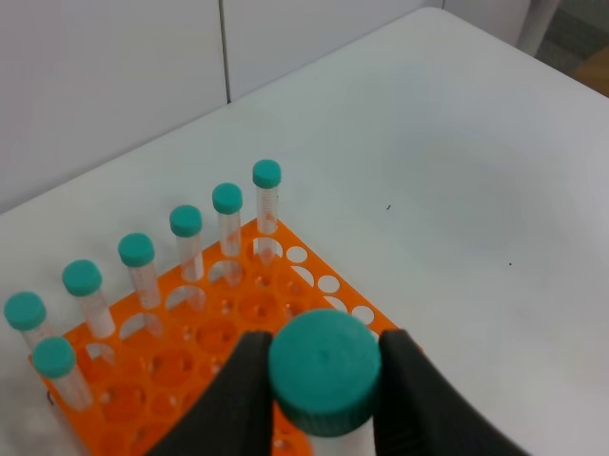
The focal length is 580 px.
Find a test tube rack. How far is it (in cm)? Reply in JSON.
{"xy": [147, 372], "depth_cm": 37.3}
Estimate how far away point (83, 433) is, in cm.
34.3
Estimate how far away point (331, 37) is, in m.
0.66
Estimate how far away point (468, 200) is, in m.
0.53
